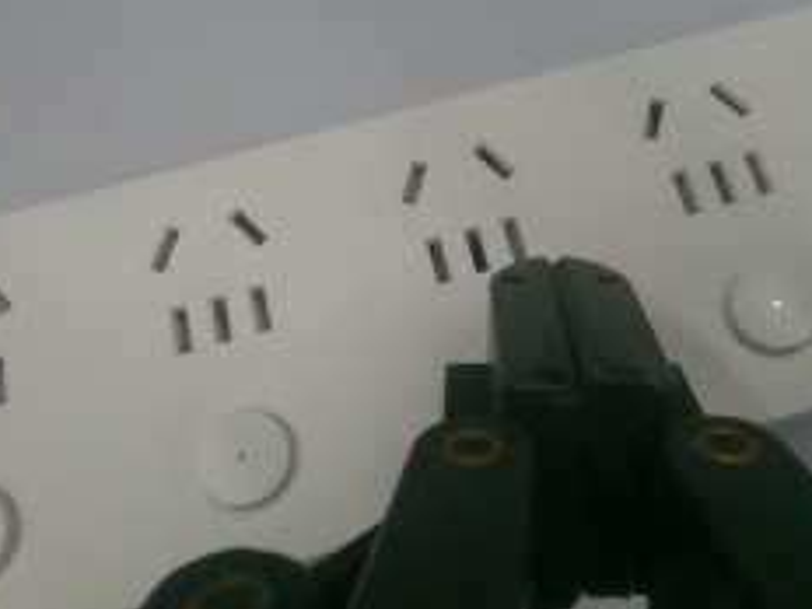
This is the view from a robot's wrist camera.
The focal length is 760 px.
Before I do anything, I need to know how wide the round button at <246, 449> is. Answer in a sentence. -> The round button at <246, 449> has a width of 14 millimeters.
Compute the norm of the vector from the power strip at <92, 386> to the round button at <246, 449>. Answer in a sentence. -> The distance of the power strip at <92, 386> from the round button at <246, 449> is about 27 millimeters.
